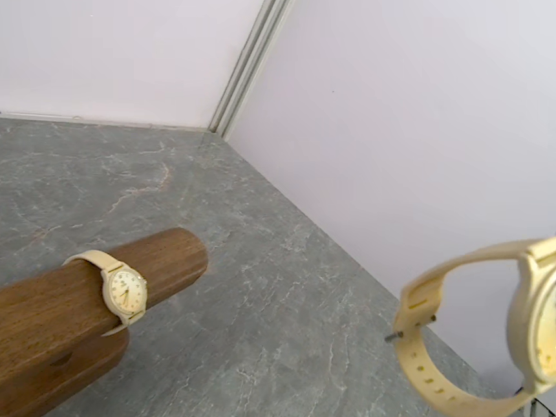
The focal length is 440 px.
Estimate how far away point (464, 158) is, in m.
0.704
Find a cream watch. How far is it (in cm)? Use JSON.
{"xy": [125, 289], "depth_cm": 30.1}
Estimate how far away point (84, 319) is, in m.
0.276
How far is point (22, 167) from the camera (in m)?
0.489
